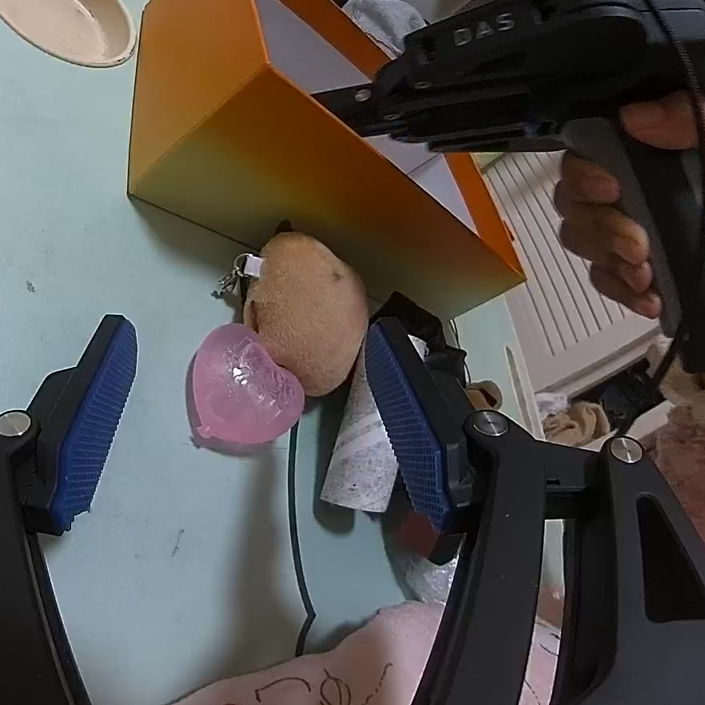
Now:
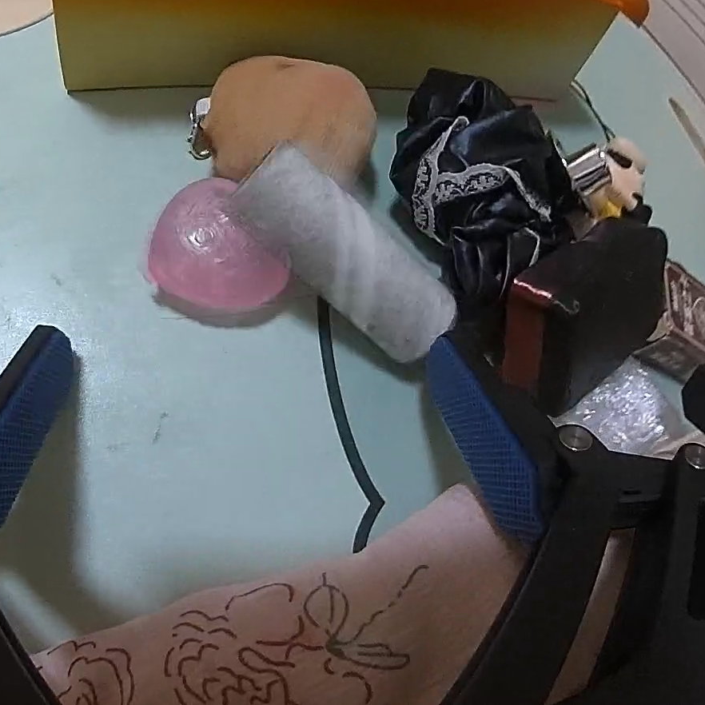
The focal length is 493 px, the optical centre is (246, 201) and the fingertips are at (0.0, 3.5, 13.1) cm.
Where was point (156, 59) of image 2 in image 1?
[219, 201]
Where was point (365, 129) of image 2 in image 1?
[360, 338]
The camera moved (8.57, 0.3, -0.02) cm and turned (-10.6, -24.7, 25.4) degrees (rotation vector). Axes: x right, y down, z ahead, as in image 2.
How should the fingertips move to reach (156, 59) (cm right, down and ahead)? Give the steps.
Same point in image 1: (219, 201)
Lens distortion: small
Without the rotation = (219, 201) rotated by (10.6, 24.7, -25.4) degrees = (417, 70)
Disparity in x = 417 − 156 = 261 px
Pixels from centre = 417 − 246 = 171 px
Depth = (focal length × move right − pixels from centre × move ahead) ÷ disparity = (493 × 8.57 − 171 × (-0.02)) ÷ 261 = (4225.01 − (-3.42)) ÷ 261 = 4228.43 ÷ 261 = 16.2 cm
Right of the camera ≈ -3.1 cm
Down from the camera ≈ -4.8 cm
From the fingertips = (right, down, depth) − fingertips = (-3.1, -4.8, 16.2) − (0.0, 3.5, 13.1) = (-3.1, -8.3, 3.1) cm
Between the fingers? no
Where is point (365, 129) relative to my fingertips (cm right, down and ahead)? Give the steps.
Same point in image 1: (360, 338)
Lens distortion: small
Without the rotation = (360, 338) rotated by (10.6, 24.7, -25.4) degrees = (656, 138)
Disparity in x = 656 − 365 = 291 px
Pixels from centre = 656 − 246 = 410 px
Depth = (focal length × move right − pixels from centre × move ahead) ÷ disparity = (493 × 8.57 − 410 × (-0.02)) ÷ 291 = (4225.01 − (-8.2)) ÷ 291 = 4233.21 ÷ 291 = 14.5 cm
Right of the camera = (x − centre x) × depth ÷ focal length = (365 − 246) × 14.5 ÷ 493 = 3.5 cm
Down from the camera = (y − centre y) × depth ÷ focal length = (129 − 201) × 14.5 ÷ 493 = -2.1 cm
From the fingertips = (right, down, depth) − fingertips = (3.5, -2.1, 14.5) − (0.0, 3.5, 13.1) = (3.5, -5.6, 1.4) cm
Between the fingers? no
